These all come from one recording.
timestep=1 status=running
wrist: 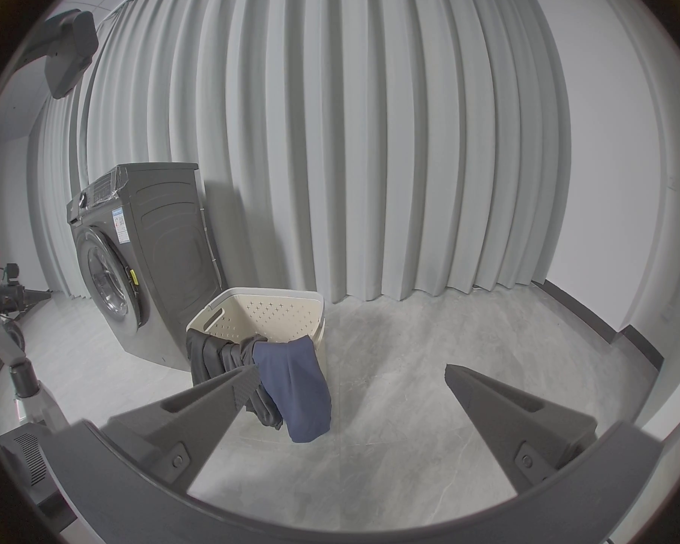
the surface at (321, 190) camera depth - 880mm
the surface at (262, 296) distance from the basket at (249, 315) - 114mm
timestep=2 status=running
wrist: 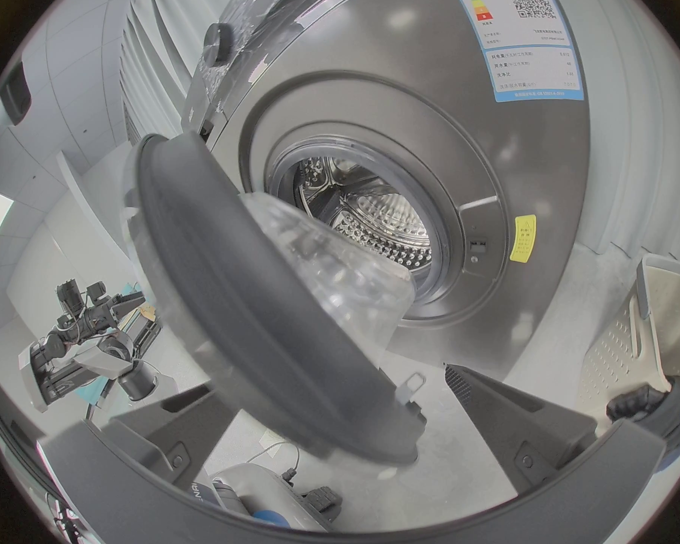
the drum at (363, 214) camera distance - 602mm
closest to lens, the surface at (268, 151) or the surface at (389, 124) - the surface at (389, 124)
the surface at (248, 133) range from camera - 230mm
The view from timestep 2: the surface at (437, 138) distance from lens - 127mm
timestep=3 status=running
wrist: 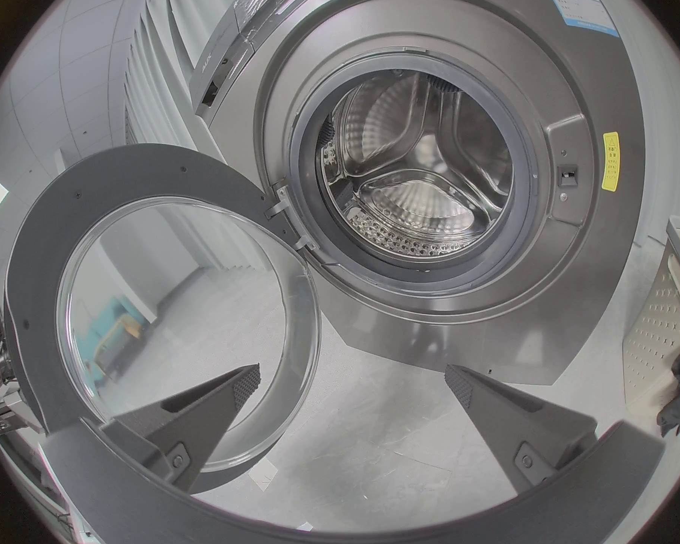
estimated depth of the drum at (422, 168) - 421mm
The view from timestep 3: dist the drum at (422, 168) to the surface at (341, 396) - 652mm
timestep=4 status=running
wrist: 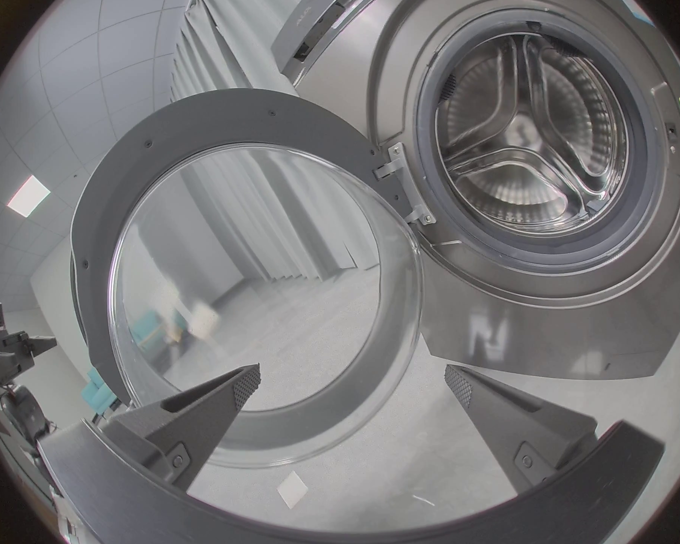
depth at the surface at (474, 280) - 274mm
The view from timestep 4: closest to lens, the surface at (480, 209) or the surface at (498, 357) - the surface at (480, 209)
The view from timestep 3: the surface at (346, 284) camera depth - 379mm
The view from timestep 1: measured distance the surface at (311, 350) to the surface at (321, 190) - 728mm
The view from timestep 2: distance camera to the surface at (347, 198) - 617mm
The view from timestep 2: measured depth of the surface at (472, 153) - 118mm
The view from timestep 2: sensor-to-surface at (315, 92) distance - 145mm
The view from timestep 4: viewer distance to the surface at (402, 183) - 258mm
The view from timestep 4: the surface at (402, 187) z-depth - 246mm
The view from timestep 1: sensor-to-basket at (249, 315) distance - 694mm
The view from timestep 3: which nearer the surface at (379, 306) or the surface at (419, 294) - the surface at (419, 294)
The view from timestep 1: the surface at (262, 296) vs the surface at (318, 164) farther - the surface at (318, 164)
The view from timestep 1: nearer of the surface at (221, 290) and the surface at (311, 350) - the surface at (311, 350)
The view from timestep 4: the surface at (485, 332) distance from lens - 313mm
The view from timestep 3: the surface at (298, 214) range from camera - 327mm
